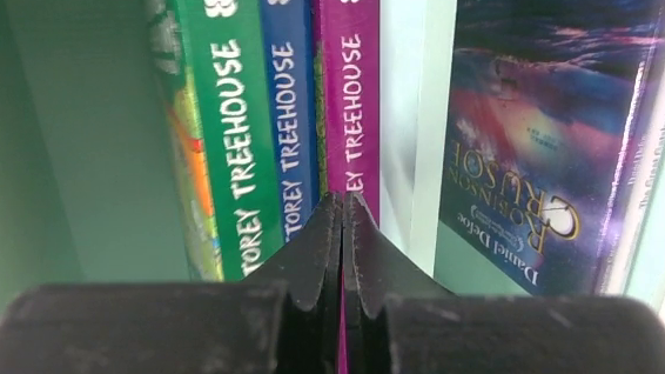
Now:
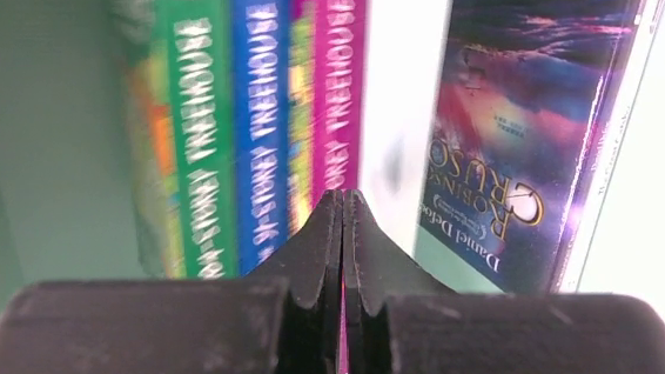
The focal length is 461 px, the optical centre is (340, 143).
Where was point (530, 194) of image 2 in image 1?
[566, 208]
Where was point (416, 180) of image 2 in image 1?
[432, 207]
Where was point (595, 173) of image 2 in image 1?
[633, 187]
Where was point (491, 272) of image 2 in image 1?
[530, 285]
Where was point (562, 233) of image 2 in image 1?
[600, 248]
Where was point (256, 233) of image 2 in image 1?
hidden
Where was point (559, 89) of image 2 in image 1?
[592, 102]
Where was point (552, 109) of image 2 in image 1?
[585, 122]
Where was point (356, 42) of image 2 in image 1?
[366, 78]
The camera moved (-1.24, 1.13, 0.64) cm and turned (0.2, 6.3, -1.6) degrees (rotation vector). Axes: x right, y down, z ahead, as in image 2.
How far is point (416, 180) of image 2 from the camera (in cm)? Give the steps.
Same point in image 1: (432, 207)
Lens distortion: small
Corrected for the turn = (432, 207) rotated by (-0.2, -6.3, 1.6) degrees = (378, 209)
Shift in x = 378 - 416 = -38 px
Pixels from centre = 378 - 340 = 38 px
Depth = (focal length * move right - pixels from centre * move ahead) / shift = (461 * (-1.24) - 38 * 0.64) / (-38) = (-571.64 - 24.32) / (-38) = -595.96 / (-38) = 15.7 cm
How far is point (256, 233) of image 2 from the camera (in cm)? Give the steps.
Same point in image 1: hidden, so can't triangulate
Estimated depth: about 17.3 cm
